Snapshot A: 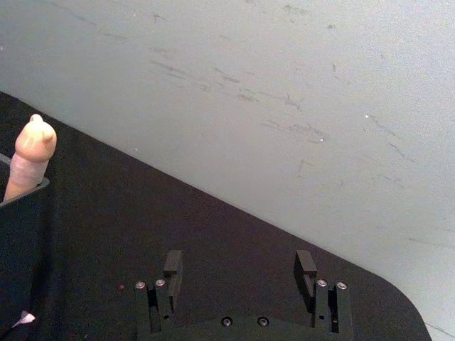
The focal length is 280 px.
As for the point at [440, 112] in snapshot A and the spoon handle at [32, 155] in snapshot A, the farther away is the point at [440, 112] in snapshot A.
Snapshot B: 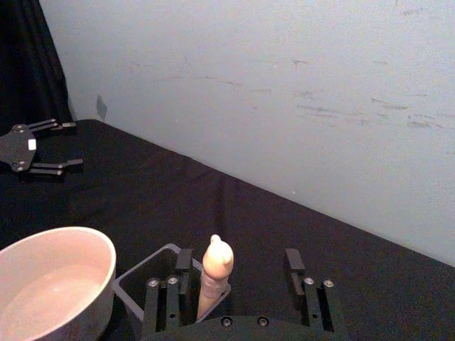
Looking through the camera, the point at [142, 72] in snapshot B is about 61.5 centimetres away.
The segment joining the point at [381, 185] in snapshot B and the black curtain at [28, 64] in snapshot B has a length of 97.3 centimetres.
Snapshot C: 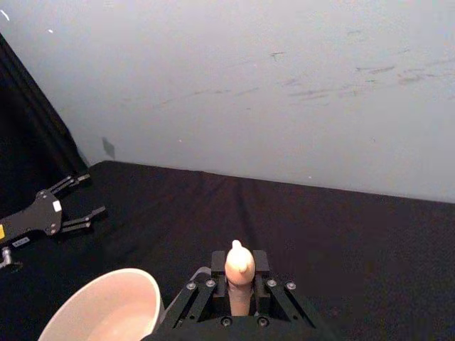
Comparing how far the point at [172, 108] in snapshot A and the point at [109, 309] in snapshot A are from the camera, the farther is the point at [172, 108] in snapshot A.
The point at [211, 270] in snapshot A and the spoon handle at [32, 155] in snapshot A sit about 22.9 centimetres from each other.
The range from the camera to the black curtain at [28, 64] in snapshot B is 82.3 centimetres.
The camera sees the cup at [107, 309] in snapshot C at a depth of 33.5 centimetres.
